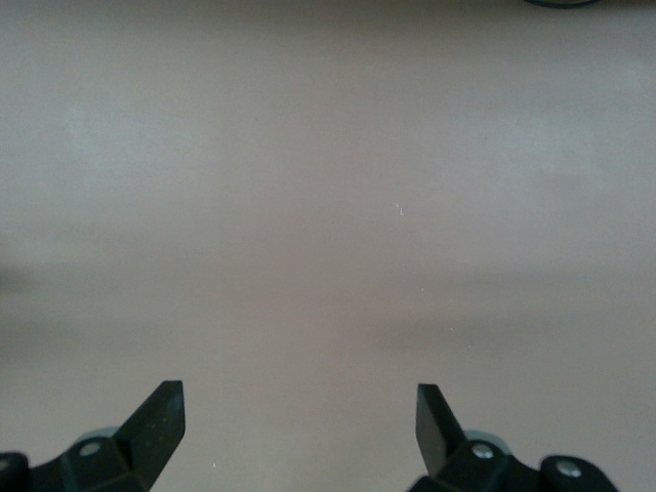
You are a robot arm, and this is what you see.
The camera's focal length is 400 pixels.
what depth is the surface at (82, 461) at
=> ~100 millimeters.
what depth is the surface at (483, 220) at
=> ~591 millimeters.
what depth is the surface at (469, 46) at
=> ~555 millimeters.
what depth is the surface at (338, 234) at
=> ~581 millimeters.
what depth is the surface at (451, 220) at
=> ~588 millimeters.
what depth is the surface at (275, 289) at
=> ~588 millimeters.
